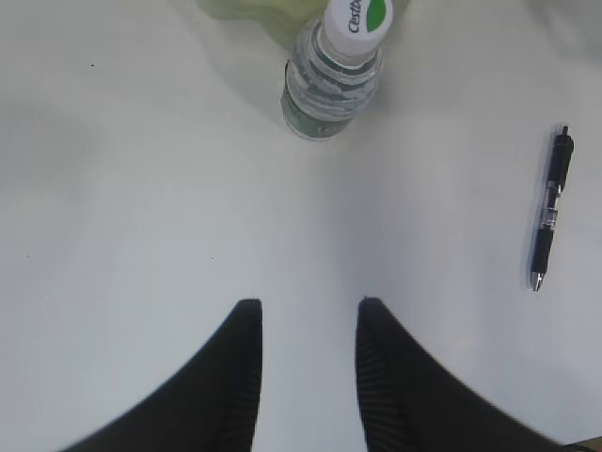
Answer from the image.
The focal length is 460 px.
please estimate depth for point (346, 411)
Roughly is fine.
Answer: 39 centimeters
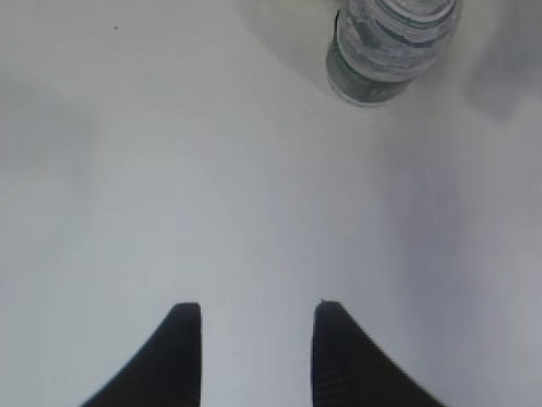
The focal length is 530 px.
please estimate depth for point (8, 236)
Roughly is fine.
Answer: 40 centimeters
